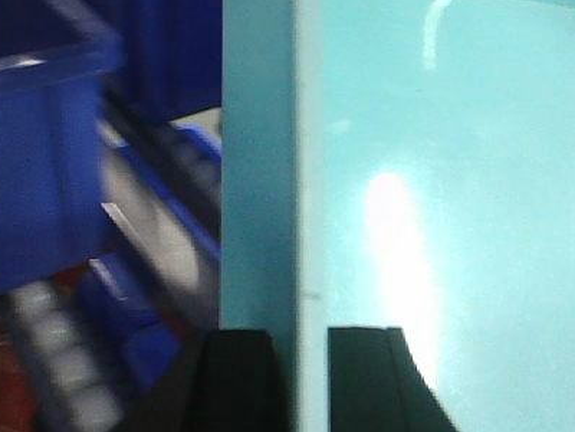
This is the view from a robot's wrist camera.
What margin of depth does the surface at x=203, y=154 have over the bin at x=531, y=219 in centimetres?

46.4cm.

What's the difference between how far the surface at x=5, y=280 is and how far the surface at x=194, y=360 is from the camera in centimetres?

39.2cm.

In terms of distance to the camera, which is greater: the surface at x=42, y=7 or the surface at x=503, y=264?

The surface at x=42, y=7.

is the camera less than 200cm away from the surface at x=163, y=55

Yep.

